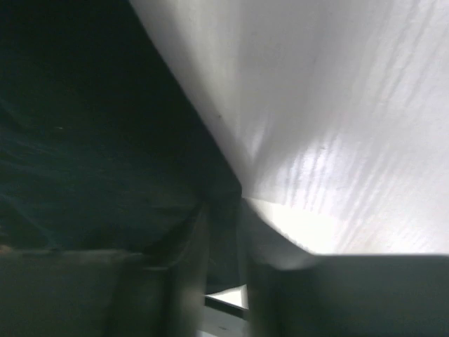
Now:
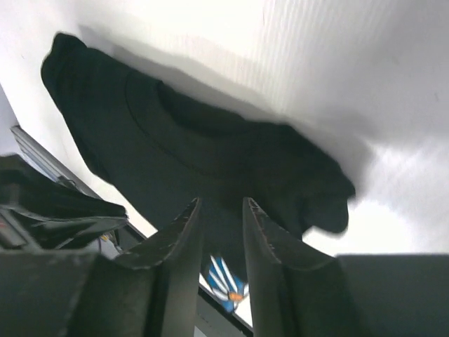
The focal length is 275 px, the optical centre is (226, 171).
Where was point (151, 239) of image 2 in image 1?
on the gripper
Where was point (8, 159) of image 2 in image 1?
out of view
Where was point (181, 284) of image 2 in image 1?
on the gripper
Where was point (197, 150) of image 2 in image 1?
out of view
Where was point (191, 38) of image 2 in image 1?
out of view
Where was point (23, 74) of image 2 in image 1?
out of view
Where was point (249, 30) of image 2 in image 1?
out of view
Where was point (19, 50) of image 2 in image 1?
out of view
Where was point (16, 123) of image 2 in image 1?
out of view
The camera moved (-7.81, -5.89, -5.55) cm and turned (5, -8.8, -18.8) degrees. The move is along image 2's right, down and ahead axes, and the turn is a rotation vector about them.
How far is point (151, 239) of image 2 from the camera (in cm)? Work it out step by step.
Match in image 1: it moves with the camera, so can't triangulate
Estimated depth ≈ 9.1 cm
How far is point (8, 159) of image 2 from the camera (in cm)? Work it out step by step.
Match in image 1: out of view, so can't triangulate
Estimated depth ≈ 21.9 cm
